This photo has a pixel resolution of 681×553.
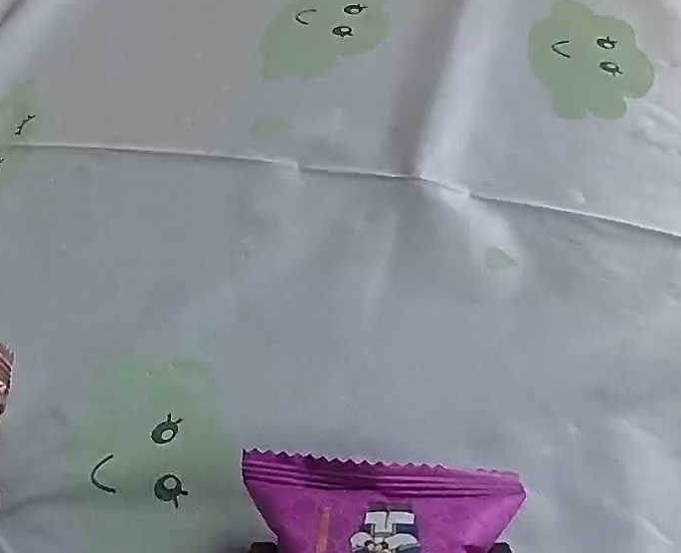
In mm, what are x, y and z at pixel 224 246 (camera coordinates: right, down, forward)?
(-32, -9, 166)

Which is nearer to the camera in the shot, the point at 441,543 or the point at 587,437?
the point at 441,543

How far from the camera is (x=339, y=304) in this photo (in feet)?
0.499

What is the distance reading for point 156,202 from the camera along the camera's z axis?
178 millimetres

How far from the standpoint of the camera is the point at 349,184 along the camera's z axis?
0.563 feet

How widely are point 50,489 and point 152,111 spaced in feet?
0.417

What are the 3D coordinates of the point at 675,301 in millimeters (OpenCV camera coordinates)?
(86, 3, 141)

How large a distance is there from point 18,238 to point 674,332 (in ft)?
0.639

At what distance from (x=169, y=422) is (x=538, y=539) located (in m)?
0.090

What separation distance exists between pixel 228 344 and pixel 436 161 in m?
0.078

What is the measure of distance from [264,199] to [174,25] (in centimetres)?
10.8

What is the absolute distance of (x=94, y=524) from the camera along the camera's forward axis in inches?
5.09

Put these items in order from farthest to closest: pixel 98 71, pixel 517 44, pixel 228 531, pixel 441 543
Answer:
pixel 98 71
pixel 517 44
pixel 228 531
pixel 441 543

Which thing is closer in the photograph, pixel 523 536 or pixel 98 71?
pixel 523 536

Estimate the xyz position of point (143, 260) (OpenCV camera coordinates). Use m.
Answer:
(-0.056, -0.006, 0.168)

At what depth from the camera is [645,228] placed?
0.153 metres

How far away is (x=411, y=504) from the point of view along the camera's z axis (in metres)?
0.104

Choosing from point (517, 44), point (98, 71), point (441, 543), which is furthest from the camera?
point (98, 71)

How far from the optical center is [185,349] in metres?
0.151

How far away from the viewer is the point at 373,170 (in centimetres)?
17.3

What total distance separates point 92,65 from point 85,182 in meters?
0.066

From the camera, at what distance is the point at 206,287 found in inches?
6.29
